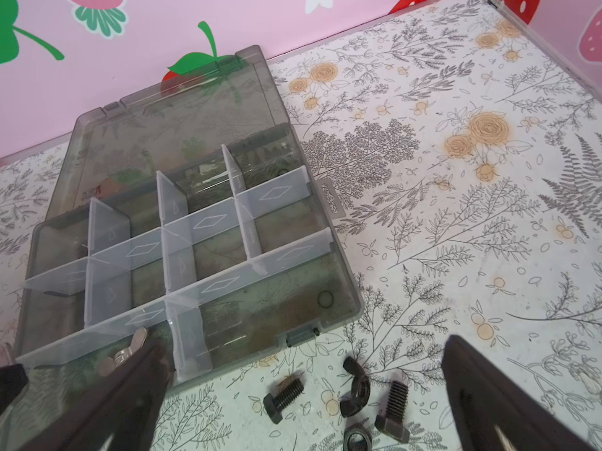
Quick one: depth of the black winged nut located at x=357, y=387 (m)?
about 0.219 meters
Based on this wrist cam shot, is the black winged nut located at x=357, y=387 left of where the TCP is now? Write 1 for yes and 0 for no.
0
In the gripper's own frame, what's the up/down move from the current aim to the black winged nut located at x=357, y=387 (m)?
down: 0.137 meters
